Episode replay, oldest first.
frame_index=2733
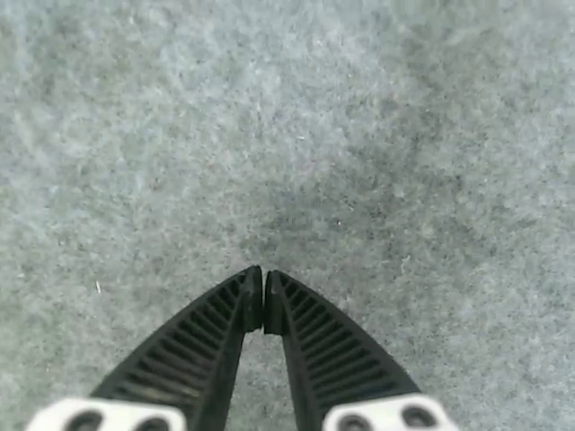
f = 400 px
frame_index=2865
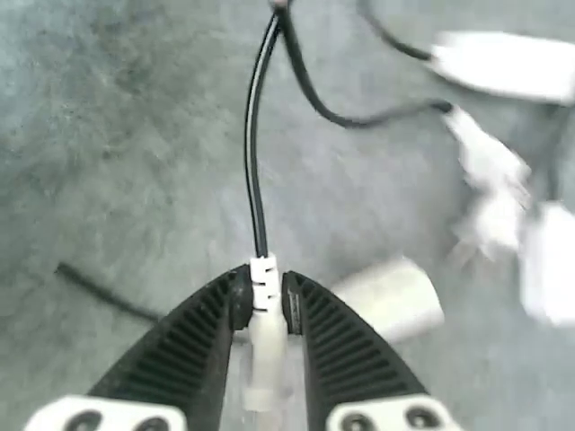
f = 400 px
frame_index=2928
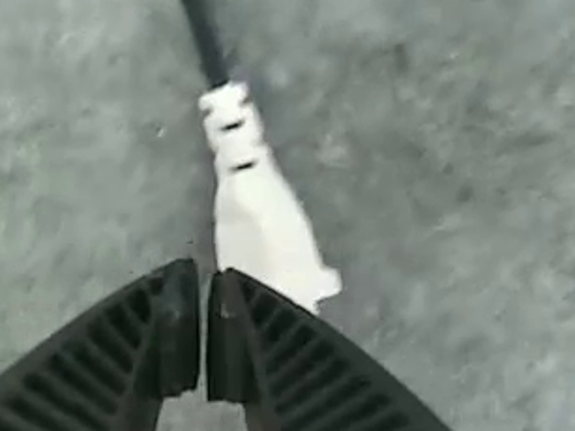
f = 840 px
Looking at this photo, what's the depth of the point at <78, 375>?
It's roughly 103 mm from the lens.
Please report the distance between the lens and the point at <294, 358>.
That's 110 mm.
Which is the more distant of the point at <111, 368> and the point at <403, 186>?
The more distant is the point at <403, 186>.
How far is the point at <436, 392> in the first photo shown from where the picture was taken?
Maybe 154 mm.
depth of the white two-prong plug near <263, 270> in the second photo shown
121 mm.
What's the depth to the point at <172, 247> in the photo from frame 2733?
About 138 mm from the camera.
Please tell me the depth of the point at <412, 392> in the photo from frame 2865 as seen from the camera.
Around 81 mm.
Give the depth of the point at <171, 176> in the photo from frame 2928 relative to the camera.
Looks like 152 mm.
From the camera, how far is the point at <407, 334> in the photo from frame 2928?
Depth: 167 mm.
